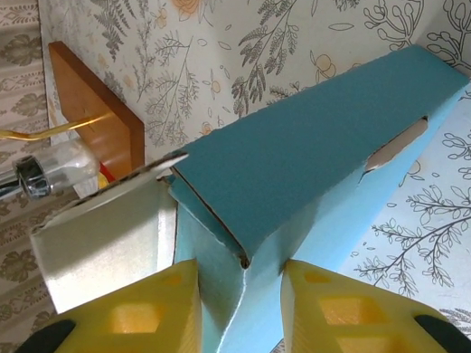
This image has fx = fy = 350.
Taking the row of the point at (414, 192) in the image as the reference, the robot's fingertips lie below it.
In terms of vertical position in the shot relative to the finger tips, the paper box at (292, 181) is further up.
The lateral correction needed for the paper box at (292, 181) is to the right.
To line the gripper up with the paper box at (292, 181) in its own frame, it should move 1.2 cm right and 2.7 cm up.
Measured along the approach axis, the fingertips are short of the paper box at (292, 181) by 0.5 cm.
